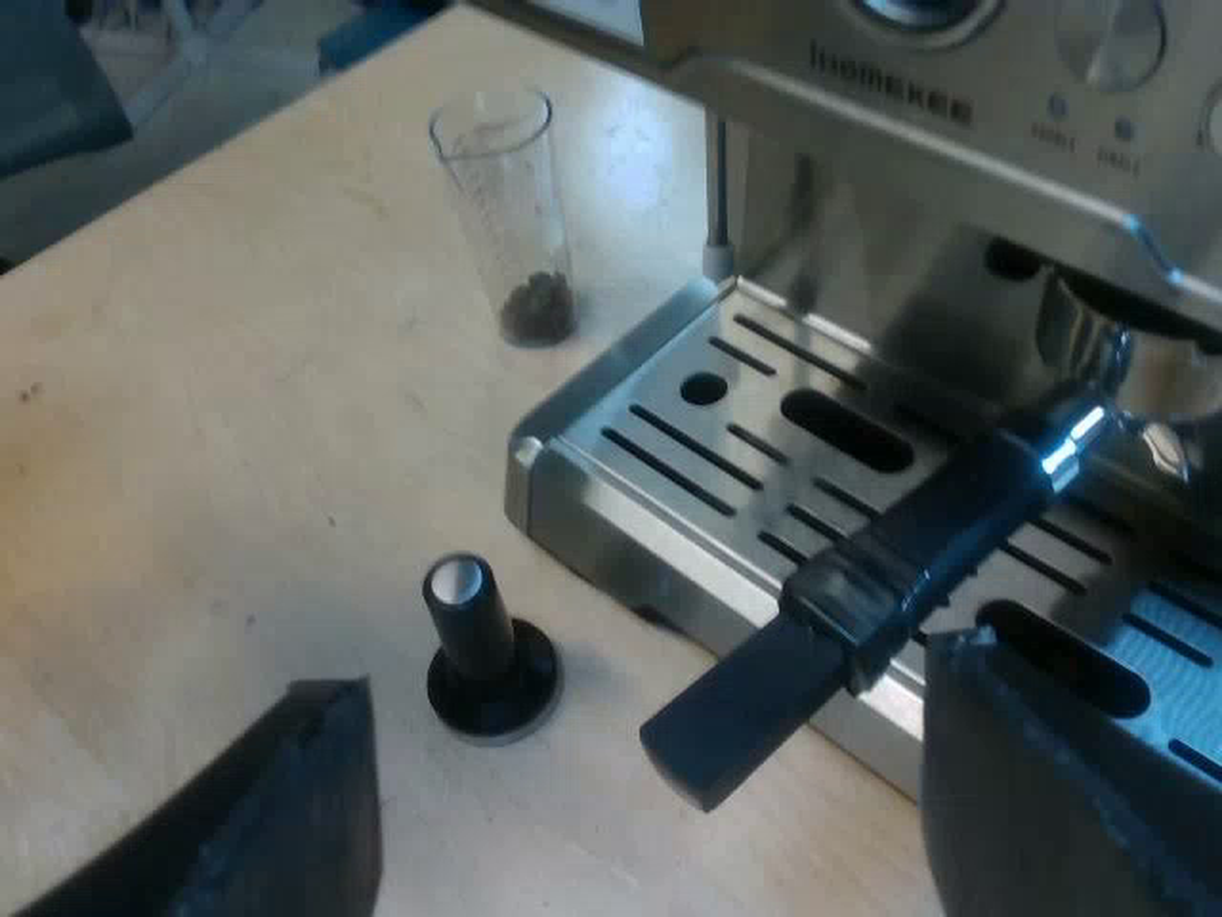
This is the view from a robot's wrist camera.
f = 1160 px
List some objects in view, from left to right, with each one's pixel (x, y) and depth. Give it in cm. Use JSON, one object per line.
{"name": "dark chair", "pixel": [56, 102], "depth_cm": 122.0}
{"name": "black coffee tamper", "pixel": [493, 677], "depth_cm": 42.3}
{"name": "clear glass cup", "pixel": [495, 146], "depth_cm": 51.9}
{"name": "dark coffee grounds", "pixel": [541, 310], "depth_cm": 54.9}
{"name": "black portafilter", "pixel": [842, 616], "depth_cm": 26.1}
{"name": "silver espresso machine", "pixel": [944, 373], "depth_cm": 44.0}

